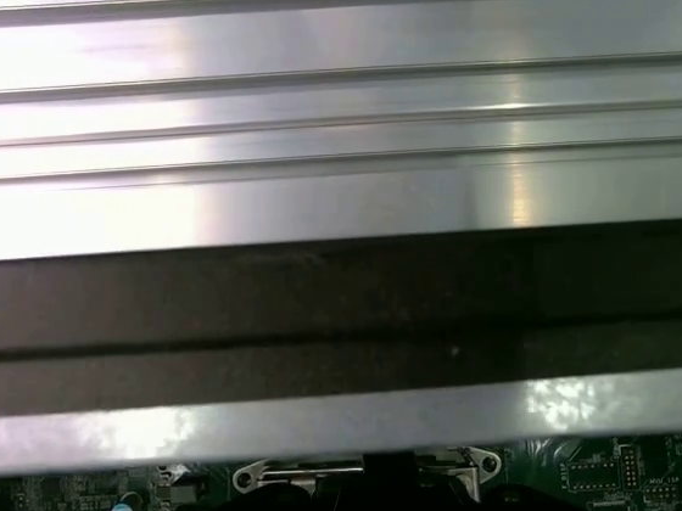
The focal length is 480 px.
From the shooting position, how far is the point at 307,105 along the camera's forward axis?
0.726ft

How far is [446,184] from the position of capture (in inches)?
8.59

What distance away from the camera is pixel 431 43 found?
22.0 cm

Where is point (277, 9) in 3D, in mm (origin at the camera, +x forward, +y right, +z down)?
(224, -30, -115)

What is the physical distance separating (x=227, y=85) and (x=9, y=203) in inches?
4.51

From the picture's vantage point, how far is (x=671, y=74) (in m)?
0.215

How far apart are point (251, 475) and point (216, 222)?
10.9cm

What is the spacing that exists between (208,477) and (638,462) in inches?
6.59

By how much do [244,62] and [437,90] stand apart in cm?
9.0

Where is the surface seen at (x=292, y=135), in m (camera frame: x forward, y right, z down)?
(0.221, -0.022, -0.055)

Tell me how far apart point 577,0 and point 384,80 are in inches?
3.86

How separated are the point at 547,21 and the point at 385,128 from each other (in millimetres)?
91

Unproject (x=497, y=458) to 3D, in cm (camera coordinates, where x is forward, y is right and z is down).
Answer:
(18.3, 6.1, 7.9)

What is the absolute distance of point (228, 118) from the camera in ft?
0.729

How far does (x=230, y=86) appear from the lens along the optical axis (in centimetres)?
22.3

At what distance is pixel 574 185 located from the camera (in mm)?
216

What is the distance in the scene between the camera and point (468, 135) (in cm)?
21.8

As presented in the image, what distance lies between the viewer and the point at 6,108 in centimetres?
22.8
